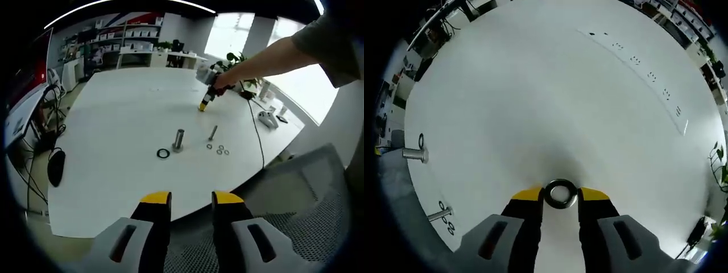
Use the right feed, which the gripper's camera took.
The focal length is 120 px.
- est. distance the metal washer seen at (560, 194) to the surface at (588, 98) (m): 0.124
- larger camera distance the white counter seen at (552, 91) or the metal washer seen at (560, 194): white counter
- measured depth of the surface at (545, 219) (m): 0.127
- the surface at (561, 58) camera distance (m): 0.163
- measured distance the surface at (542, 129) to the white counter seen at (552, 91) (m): 0.054
